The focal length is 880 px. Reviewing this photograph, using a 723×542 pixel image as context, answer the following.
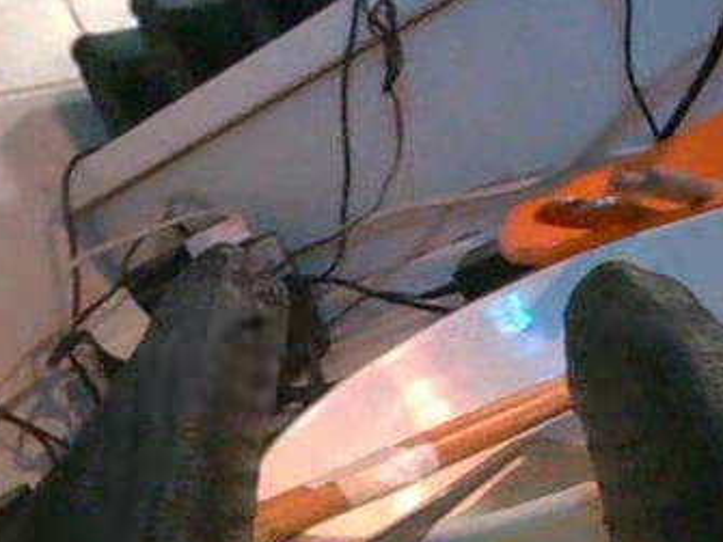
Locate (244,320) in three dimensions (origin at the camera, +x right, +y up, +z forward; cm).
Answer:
(-1.2, -0.5, 8.9)

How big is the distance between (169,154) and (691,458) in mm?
698

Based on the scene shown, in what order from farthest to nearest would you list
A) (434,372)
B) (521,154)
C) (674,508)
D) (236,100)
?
(236,100)
(521,154)
(434,372)
(674,508)

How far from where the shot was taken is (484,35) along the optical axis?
0.58 m

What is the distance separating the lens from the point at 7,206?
2.472ft

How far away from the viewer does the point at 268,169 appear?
2.290 feet

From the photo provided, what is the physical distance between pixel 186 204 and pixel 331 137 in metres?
0.17

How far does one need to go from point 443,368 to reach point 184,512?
208mm

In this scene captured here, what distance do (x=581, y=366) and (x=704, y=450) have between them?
2.6 centimetres

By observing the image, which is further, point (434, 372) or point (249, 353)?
point (434, 372)

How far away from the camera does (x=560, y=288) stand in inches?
10.99

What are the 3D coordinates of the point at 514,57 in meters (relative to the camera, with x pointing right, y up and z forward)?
(0.102, 0.143, 0.574)

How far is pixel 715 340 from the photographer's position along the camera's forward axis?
0.256 feet

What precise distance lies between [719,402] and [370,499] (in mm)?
106

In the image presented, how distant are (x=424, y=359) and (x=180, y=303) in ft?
0.62

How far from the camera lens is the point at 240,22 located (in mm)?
731

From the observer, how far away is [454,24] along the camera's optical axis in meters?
0.58

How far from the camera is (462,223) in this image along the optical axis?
2.056 ft

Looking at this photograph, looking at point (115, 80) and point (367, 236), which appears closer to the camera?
point (367, 236)

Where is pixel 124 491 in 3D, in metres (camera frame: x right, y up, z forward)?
(-0.018, -0.017, 0.066)

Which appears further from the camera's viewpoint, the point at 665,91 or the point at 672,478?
the point at 665,91

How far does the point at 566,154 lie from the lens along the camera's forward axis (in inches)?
22.68

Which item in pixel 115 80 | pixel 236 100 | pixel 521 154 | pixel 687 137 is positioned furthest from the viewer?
pixel 115 80
